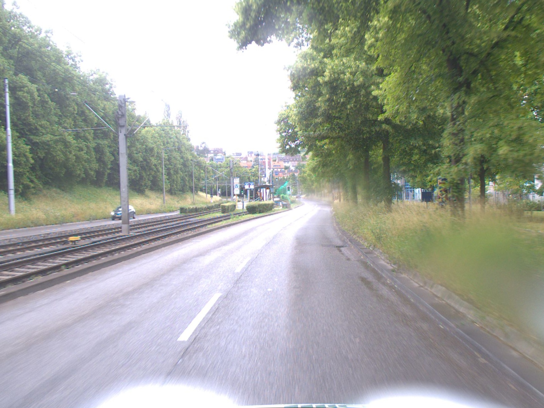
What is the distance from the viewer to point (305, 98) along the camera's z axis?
20463 millimetres

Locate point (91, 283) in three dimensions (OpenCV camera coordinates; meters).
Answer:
(-3.46, 1.45, 10.70)

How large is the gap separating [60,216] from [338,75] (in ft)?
123

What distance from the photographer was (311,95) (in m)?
19.3

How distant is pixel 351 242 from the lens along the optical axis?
20.5 meters

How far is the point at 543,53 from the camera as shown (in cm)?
944

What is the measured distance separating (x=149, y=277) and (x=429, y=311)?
5972 mm

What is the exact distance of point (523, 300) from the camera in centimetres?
560

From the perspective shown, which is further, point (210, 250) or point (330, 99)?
point (330, 99)

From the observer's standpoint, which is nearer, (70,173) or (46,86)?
(46,86)

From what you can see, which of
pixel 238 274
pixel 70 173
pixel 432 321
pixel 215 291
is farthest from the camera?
pixel 70 173

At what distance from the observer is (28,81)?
47930 mm

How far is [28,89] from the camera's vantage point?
48265 mm

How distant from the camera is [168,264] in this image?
44.8ft

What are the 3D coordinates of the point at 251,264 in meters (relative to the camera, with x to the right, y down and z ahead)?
(-0.51, 1.41, 13.46)

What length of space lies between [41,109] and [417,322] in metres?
55.0

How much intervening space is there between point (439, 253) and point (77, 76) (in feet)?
202

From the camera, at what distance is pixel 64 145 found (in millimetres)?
55316

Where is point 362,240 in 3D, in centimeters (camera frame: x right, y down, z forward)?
(324, 125, 1951)

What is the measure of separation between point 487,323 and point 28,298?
6905 mm

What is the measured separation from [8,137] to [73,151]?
42.7 feet

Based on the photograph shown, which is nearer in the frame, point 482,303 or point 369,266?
point 482,303

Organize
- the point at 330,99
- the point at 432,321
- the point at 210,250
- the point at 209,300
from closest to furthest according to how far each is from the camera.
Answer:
the point at 432,321, the point at 209,300, the point at 210,250, the point at 330,99
